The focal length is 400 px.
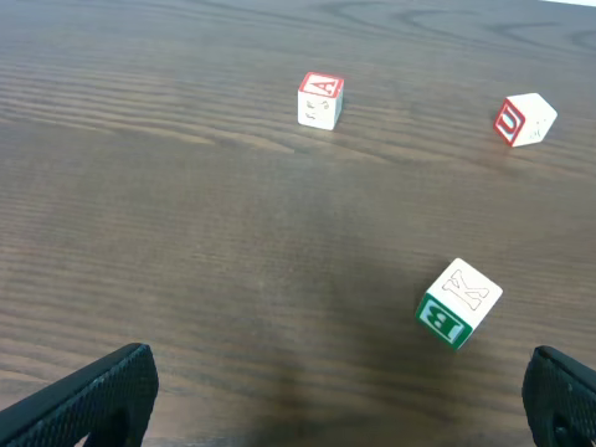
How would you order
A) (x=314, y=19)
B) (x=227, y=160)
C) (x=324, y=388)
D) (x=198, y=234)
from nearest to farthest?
(x=324, y=388)
(x=198, y=234)
(x=227, y=160)
(x=314, y=19)

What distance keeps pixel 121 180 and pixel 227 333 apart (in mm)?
140

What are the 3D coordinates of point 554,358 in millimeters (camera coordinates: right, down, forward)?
(54, 29, 80)

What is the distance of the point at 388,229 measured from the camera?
26.3cm

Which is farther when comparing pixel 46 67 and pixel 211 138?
pixel 46 67

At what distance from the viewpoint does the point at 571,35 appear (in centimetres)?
44.2

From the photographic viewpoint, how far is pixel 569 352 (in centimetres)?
21.0

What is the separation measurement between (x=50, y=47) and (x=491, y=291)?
429 millimetres

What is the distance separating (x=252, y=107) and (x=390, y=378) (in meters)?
0.240

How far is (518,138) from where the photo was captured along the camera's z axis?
309 millimetres

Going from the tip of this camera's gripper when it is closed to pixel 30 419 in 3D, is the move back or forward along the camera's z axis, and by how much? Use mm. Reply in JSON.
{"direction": "back", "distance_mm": 31}

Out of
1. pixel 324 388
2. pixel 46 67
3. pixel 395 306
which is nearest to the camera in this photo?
pixel 324 388

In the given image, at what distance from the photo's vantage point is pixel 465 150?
1.024ft

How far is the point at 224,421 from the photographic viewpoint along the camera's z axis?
19.3cm

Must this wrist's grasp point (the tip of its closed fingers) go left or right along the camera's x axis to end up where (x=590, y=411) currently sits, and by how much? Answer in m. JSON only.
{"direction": "right", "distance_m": 0.044}

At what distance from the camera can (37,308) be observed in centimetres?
23.0

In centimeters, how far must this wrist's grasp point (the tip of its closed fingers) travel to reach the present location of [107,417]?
4.7

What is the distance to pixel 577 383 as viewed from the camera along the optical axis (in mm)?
70

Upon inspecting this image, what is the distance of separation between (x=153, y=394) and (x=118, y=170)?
0.229 m

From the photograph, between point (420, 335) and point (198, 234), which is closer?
point (420, 335)

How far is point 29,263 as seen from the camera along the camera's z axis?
248mm

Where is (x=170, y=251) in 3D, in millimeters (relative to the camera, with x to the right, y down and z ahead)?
(-76, 17, 252)

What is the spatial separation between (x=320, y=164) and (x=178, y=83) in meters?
0.156

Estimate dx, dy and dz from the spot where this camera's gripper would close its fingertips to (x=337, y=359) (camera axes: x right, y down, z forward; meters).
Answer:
(0.012, 0.037, 0.115)

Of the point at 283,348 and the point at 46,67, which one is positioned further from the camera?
the point at 46,67

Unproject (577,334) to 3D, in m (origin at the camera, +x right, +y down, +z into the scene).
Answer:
(0.161, 0.064, 0.216)

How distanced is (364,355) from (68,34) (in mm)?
412
